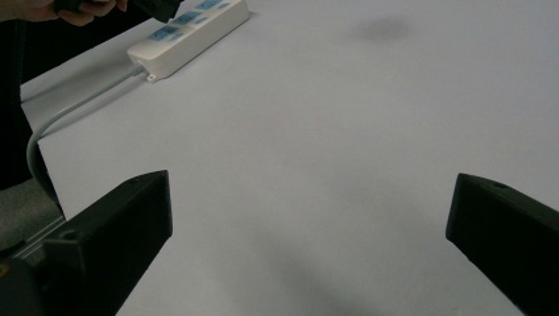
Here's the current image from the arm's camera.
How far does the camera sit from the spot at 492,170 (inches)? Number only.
6.6
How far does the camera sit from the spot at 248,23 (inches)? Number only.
15.1
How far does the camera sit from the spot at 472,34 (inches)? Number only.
9.9
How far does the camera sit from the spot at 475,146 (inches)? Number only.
7.1
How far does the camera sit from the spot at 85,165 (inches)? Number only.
10.7
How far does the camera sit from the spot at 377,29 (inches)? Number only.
11.6
